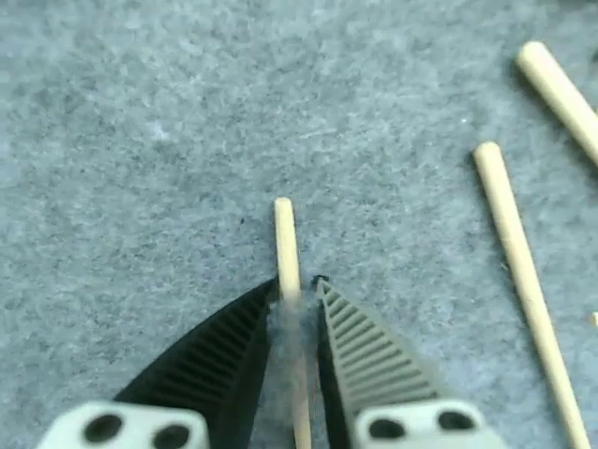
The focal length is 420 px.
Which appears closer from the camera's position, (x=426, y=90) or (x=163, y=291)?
(x=426, y=90)

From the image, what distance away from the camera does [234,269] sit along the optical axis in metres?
0.117

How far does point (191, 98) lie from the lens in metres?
0.095

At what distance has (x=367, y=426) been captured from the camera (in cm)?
7.5

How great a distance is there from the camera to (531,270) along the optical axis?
0.116 metres

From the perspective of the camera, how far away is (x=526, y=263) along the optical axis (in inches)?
4.53

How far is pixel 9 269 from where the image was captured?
11.5 cm

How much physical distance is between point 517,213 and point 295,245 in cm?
5.8

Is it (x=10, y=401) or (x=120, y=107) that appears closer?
(x=120, y=107)

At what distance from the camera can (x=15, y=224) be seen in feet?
0.356

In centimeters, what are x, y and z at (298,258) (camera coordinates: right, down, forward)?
(0.0, 0.9, 11.6)

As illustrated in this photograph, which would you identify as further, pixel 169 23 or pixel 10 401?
pixel 10 401

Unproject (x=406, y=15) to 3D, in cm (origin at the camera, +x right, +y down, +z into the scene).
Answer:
(2.3, -4.4, 8.9)

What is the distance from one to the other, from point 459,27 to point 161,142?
0.071m

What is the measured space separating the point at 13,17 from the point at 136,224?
0.170 ft

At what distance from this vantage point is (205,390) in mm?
88

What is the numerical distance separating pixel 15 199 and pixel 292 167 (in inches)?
2.74
